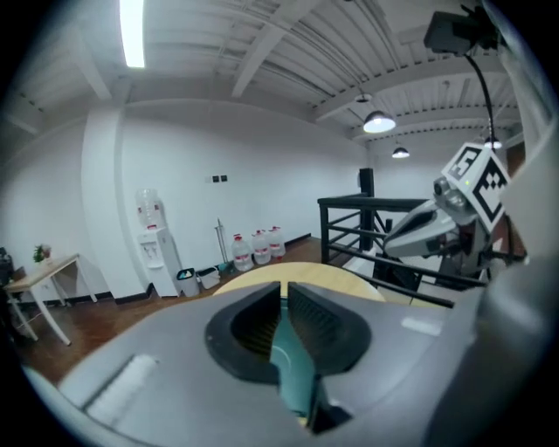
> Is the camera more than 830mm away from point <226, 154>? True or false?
True.
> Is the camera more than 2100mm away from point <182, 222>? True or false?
False.
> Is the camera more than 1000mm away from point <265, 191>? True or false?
True.
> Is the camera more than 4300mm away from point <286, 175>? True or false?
False.
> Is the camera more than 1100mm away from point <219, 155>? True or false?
True.
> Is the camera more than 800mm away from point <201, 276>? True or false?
True.
